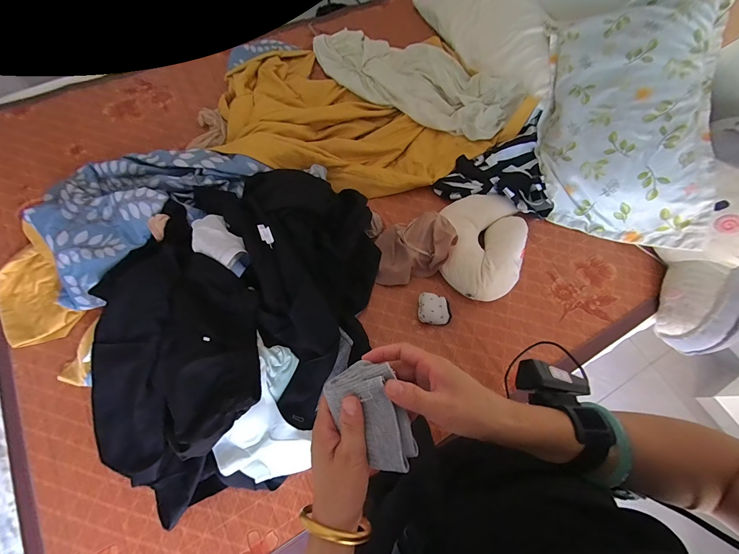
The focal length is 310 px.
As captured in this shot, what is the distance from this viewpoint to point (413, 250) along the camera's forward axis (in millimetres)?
817

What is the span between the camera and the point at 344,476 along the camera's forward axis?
26.3 centimetres

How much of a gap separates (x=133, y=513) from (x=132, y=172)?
80.9cm

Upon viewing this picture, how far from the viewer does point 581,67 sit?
3.146ft

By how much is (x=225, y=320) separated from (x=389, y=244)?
0.46 meters

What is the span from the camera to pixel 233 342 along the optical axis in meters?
0.62

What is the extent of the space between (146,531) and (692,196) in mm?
1461

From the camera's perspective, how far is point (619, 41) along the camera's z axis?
35.43 inches

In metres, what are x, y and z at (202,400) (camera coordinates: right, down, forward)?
(-0.295, 0.217, 0.555)

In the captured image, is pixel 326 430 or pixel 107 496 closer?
pixel 326 430

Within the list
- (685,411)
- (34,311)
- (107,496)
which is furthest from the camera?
(685,411)

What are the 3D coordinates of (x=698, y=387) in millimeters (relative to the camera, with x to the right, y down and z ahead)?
(1368, 460, 1307)

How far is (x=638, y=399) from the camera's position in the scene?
131.1 cm

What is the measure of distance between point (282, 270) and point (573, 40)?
115.2 cm

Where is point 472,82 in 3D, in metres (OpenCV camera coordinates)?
(0.355, -0.671, 1.083)

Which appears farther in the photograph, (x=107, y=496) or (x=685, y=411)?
(x=685, y=411)

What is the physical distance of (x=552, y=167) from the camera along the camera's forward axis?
96.5 cm

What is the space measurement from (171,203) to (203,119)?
1.287 feet

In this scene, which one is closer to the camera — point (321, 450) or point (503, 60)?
point (321, 450)

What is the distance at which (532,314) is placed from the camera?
2.750 feet

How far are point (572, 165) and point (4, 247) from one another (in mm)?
1587

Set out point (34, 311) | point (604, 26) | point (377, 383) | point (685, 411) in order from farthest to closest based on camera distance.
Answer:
point (685, 411)
point (604, 26)
point (34, 311)
point (377, 383)

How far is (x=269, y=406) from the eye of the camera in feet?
2.01
